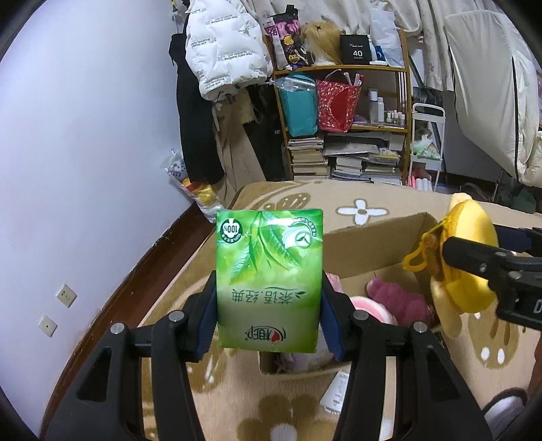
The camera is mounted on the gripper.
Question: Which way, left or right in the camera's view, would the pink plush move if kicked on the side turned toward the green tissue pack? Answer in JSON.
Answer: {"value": "right"}

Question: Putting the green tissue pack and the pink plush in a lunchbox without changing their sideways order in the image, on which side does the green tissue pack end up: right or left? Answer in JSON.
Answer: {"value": "left"}

